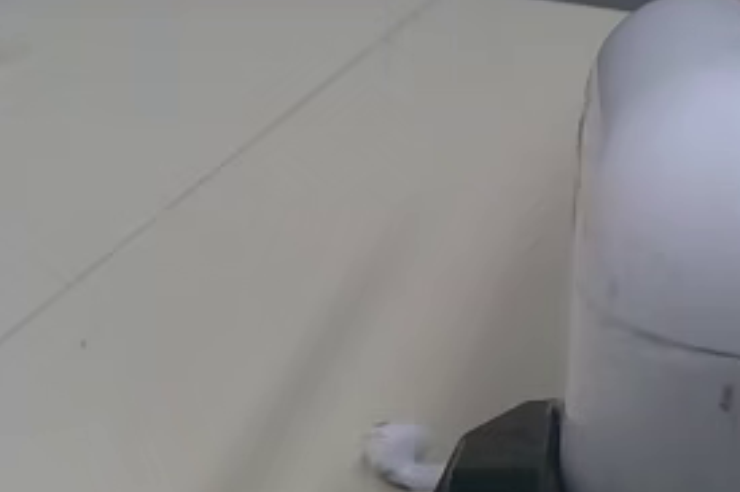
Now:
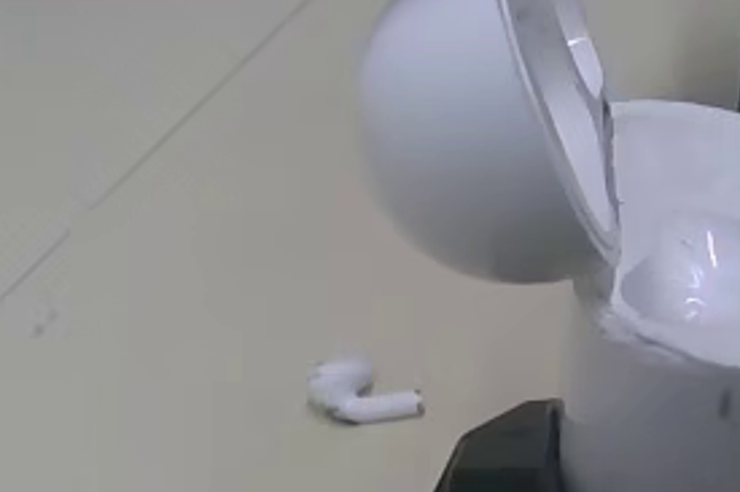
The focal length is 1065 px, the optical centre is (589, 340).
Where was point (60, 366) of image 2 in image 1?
[103, 386]
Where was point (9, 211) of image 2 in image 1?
[55, 217]
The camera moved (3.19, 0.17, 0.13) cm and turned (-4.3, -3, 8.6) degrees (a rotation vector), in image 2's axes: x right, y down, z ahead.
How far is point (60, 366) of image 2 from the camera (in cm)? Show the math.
Match in image 1: (103, 386)
Lens distortion: small
With the camera's turn undone = (103, 386) rotated by (4.3, 3, -8.6) degrees = (176, 372)
Disparity in x = 176 - 60 = 116 px
Pixels from centre = 176 - 589 = -413 px
Depth = (focal length * move right - pixels from centre * move ahead) / disparity = (1065 * 3.19 - (-413) * 0.13) / 116 = (3397.35 - (-53.69)) / 116 = 3451.04 / 116 = 29.8 cm
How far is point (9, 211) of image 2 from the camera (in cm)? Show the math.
Match in image 1: (55, 217)
Lens distortion: too large to triangulate
Depth by eye ~ 36.8 cm
